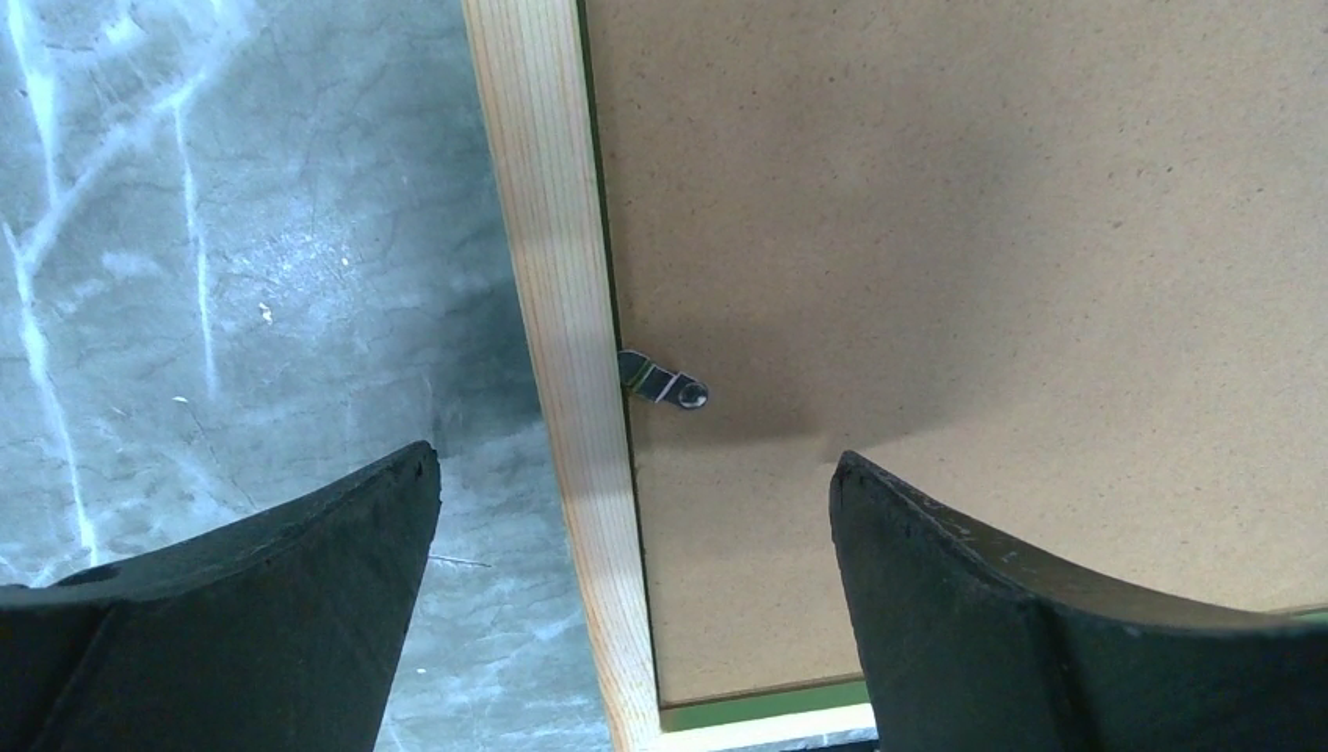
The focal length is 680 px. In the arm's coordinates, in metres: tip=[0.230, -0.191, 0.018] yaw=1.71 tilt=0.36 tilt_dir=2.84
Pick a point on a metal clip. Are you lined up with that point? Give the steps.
Metal clip: at (652, 383)
Going straight down, the gripper lands at: (634, 459)
Gap right in the picture ~ 0.004 m
Gap up in the picture ~ 0.018 m
Picture right, in the arm's axes = (cos(yaw), sin(yaw)) = (cos(1.71), sin(1.71)) = (-0.139, 0.990)
Picture up, in the arm's axes = (-sin(yaw), cos(yaw)) = (-0.990, -0.139)
Move = gap right * picture right + gap up * picture up = 0.004 * (-0.139, 0.990) + 0.018 * (-0.990, -0.139) = (-0.018, 0.001) m
Goal = tip + move = (0.230, -0.191) + (-0.018, 0.001) = (0.212, -0.190) m
Length of the move = sqrt((-0.018)**2 + 0.001**2) = 0.018 m
Lined up (within 0.02 m)? 0.018 < 0.02, so yes
